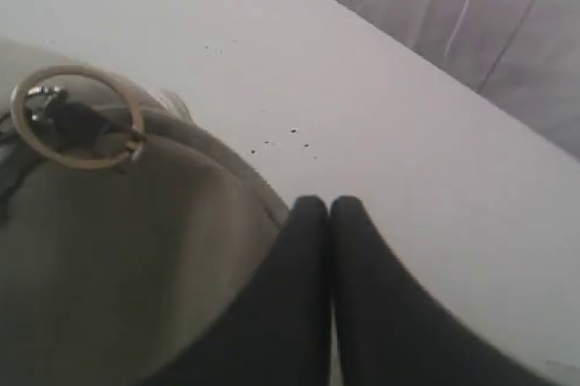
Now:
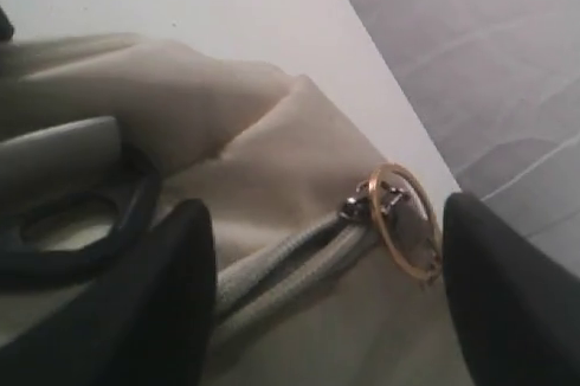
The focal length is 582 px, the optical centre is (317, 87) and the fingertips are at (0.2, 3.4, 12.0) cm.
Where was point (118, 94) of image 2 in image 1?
out of view
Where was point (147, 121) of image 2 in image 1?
out of view
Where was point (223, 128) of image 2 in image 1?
out of view
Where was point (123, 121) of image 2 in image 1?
out of view
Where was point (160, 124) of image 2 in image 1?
out of view
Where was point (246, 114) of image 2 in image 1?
out of view
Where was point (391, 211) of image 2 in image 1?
[46, 114]
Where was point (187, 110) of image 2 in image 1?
out of view
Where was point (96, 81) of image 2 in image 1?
out of view
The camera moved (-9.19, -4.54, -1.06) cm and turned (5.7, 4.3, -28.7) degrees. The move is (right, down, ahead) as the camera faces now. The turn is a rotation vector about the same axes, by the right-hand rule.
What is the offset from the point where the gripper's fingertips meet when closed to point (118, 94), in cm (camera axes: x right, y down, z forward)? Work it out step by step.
In image 1: out of view, so can't triangulate
Depth by eye ~ 13.5 cm
Right of the camera = (x - centre x) * depth / focal length = (118 - 317) * 13.5 / 582 = -4.6 cm
Down from the camera = (y - centre y) * depth / focal length = (94 - 87) * 13.5 / 582 = 0.2 cm
From the fingertips = (right, down, depth) - fingertips = (-4.6, 0.2, 13.5) - (0.2, 3.4, 12.0) = (-4.8, -3.2, 1.5) cm
If I closed now, would that point be between the fingertips? no
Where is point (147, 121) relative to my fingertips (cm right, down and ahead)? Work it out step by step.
In image 1: out of view, so can't triangulate
Depth by eye ~ 13.8 cm
Right of the camera = (x - centre x) * depth / focal length = (147 - 317) * 13.8 / 582 = -4.0 cm
Down from the camera = (y - centre y) * depth / focal length = (121 - 87) * 13.8 / 582 = 0.8 cm
From the fingertips = (right, down, depth) - fingertips = (-4.0, 0.8, 13.8) - (0.2, 3.4, 12.0) = (-4.2, -2.6, 1.8) cm
If I closed now, would that point be between the fingertips? no
